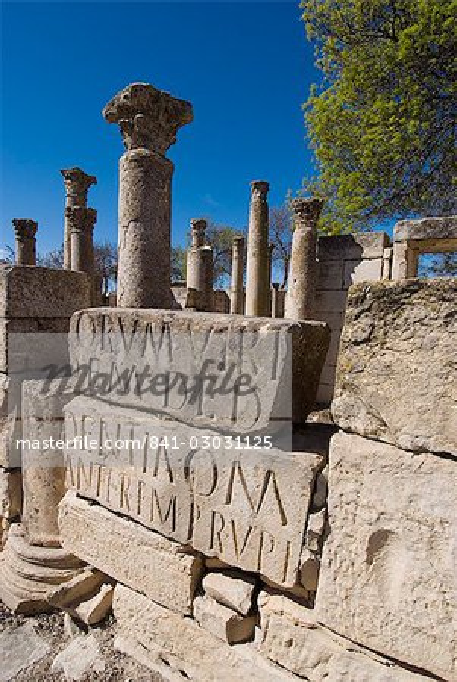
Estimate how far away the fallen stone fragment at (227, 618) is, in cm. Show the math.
Endpoints: (193, 609), (253, 635)
Physical size ~ 31.1 cm
Apparent size = sqrt((253 - 193)**2 + (635 - 609)**2) = 65 px
Focal length ~ 400 px
Depth = focal length * physical size / apparent size = 400 * 31.1 / 65 = 191.4 cm
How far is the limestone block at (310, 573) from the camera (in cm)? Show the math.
Endpoints: (311, 552), (306, 590)
Physical size ~ 16.4 cm
Apparent size = sqrt((311 - 306)**2 + (590 - 552)**2) = 38 px
Depth = focal length * physical size / apparent size = 400 * 16.4 / 38 = 172.6 cm
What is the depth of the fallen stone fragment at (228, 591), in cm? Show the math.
Endpoints: (202, 581), (251, 603)
Physical size ~ 25.9 cm
Apparent size = sqrt((251 - 202)**2 + (603 - 581)**2) = 54 px
Depth = focal length * physical size / apparent size = 400 * 25.9 / 54 = 191.9 cm
